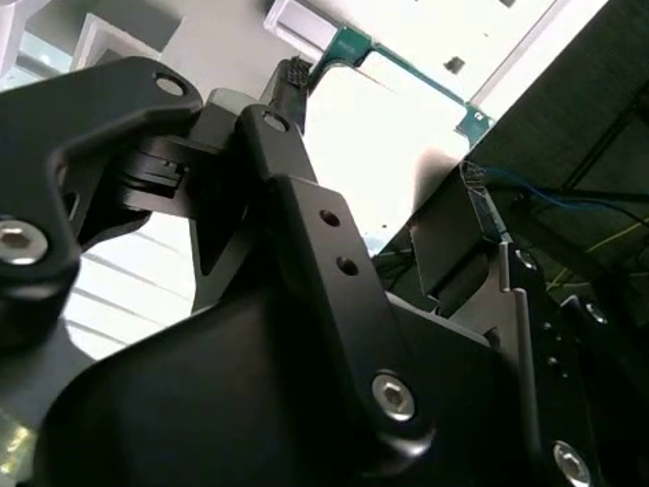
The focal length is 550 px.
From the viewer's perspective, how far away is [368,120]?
14.8cm

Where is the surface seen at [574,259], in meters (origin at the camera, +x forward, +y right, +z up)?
(1.400, 0.647, -0.043)

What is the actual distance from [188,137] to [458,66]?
21.5cm

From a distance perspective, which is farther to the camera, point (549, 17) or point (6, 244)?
point (549, 17)

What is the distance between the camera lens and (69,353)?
0.07 m

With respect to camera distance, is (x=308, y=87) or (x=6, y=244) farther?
(x=308, y=87)

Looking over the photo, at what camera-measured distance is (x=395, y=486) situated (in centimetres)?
6.8

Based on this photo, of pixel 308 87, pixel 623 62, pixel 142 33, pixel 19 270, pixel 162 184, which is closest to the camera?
pixel 19 270

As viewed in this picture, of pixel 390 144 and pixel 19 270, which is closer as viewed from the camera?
pixel 19 270

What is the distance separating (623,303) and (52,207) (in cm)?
157.2

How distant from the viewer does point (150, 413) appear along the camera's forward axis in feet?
0.20

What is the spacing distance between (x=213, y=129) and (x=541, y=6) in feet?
0.72

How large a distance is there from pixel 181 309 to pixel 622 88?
1.07 meters

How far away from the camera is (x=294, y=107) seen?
13.3cm

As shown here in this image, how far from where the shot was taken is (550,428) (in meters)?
0.08

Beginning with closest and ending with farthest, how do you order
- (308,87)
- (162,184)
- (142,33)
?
1. (162,184)
2. (308,87)
3. (142,33)

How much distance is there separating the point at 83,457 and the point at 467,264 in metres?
0.11

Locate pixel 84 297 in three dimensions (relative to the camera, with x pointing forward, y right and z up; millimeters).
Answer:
(405, -179, -40)

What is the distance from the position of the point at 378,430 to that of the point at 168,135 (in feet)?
0.23

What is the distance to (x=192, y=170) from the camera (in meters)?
0.11

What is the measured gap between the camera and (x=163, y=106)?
0.10 metres

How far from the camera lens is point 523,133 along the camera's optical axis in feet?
3.88

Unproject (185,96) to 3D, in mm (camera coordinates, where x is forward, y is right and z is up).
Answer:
(109, -27, 29)
